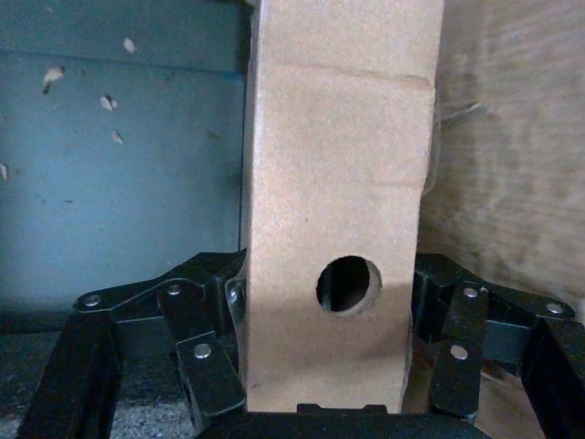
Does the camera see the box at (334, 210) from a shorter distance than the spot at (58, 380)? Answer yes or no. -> No
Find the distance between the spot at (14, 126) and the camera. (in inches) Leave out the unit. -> 9.7
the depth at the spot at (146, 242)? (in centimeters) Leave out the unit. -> 27.9
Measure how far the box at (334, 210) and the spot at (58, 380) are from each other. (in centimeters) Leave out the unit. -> 7.9
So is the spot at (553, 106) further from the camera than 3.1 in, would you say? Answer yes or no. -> Yes
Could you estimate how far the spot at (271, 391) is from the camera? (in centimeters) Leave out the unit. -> 12.1
